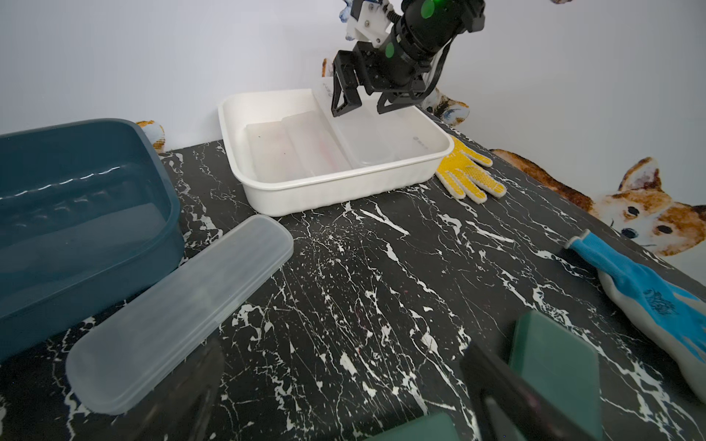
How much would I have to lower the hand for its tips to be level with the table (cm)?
16.6cm
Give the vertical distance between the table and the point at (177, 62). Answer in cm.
11.4cm
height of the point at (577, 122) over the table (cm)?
9.1cm
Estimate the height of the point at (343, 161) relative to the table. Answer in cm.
4.5cm
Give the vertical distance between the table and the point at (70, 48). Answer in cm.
13.7cm
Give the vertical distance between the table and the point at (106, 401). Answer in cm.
0.0cm
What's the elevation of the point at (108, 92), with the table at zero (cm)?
8.4cm
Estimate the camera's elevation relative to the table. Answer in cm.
26.9cm
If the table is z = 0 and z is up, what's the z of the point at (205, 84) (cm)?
8.1cm
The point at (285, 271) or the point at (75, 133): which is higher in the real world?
the point at (75, 133)
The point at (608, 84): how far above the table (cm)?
15.9cm
